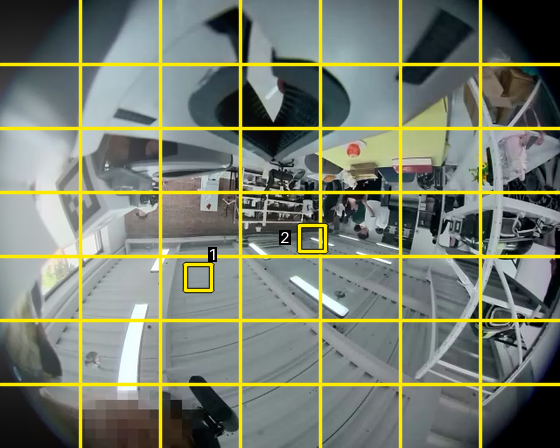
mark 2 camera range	5.83 meters.
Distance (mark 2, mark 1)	4.64 meters.
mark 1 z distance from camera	2.62 meters.
